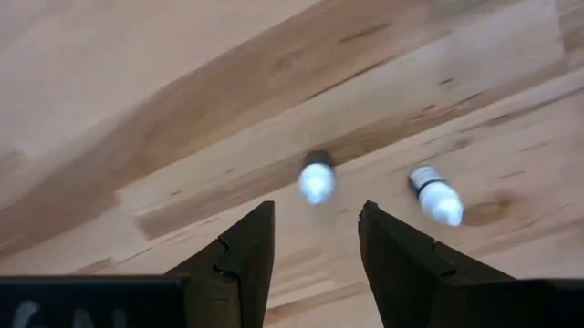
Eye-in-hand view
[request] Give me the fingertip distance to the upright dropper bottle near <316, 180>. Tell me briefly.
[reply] roughly 42 mm
